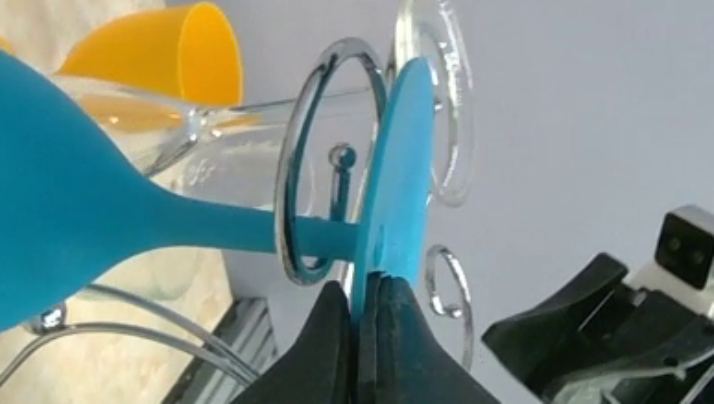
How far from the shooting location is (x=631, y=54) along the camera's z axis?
0.74 metres

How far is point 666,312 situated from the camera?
49.0cm

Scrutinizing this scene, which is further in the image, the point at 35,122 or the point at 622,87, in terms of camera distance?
the point at 622,87

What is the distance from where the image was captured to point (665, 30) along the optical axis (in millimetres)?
724

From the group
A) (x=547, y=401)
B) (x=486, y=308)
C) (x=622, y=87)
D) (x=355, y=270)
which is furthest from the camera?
(x=486, y=308)

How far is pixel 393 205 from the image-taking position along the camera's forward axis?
14.5 cm

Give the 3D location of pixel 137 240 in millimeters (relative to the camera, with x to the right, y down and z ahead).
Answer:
(-39, 7, 143)

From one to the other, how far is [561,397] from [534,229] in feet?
1.39

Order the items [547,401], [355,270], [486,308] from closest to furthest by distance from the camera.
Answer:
[355,270]
[547,401]
[486,308]

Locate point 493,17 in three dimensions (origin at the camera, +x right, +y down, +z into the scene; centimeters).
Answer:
(13.1, -17.7, 75.9)

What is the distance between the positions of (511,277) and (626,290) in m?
0.36

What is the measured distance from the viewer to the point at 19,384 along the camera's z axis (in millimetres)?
562

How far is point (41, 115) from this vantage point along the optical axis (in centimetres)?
13.8

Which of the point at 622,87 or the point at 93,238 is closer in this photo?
the point at 93,238

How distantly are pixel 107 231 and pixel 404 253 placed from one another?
2.20 inches

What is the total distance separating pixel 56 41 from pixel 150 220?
51.5 centimetres

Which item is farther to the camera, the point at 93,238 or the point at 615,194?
the point at 615,194

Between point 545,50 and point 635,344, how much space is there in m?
0.36

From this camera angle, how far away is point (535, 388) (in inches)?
18.72

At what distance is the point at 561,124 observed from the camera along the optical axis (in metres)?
0.79

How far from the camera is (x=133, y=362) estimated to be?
70.1 cm

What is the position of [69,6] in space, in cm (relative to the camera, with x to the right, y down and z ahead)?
(-22.4, -15.3, 62.2)
